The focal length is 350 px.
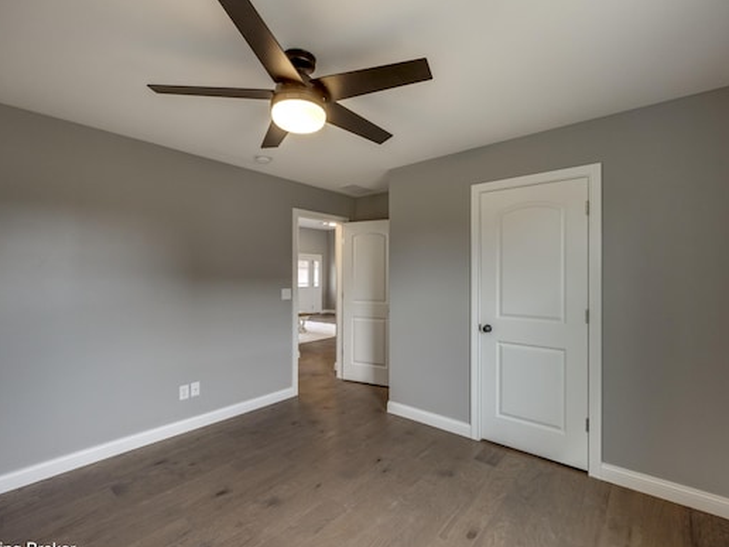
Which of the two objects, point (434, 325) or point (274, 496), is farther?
point (434, 325)

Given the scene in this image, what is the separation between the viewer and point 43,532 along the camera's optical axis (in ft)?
6.23

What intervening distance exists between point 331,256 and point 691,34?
32.8 ft

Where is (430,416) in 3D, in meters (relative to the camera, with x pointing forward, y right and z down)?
(3.20, 0.60, 1.30)

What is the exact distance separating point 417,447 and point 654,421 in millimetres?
1580

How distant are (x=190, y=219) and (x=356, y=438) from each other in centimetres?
238

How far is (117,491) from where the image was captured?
88.3 inches

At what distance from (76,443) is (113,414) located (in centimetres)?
26

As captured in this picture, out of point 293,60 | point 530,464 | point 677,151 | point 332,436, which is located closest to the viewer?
point 293,60

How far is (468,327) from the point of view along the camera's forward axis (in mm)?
2974

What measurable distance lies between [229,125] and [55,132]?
1.16 meters

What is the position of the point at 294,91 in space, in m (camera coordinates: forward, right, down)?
(1.56, -0.30, -0.80)

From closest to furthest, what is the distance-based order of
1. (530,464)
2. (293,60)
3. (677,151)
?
(293,60) < (677,151) < (530,464)

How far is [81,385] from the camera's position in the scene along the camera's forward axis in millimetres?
2541

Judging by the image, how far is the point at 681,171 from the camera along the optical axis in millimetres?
2077

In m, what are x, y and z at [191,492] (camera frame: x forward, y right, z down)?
(2.23, -1.08, 1.37)

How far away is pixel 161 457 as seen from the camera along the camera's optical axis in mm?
2663

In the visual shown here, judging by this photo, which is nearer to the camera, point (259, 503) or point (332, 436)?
point (259, 503)

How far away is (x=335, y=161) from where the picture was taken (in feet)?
10.9

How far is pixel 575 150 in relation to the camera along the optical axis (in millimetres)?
2456

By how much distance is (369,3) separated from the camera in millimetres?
1407

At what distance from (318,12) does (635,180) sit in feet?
6.93

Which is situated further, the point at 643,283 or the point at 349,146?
the point at 349,146
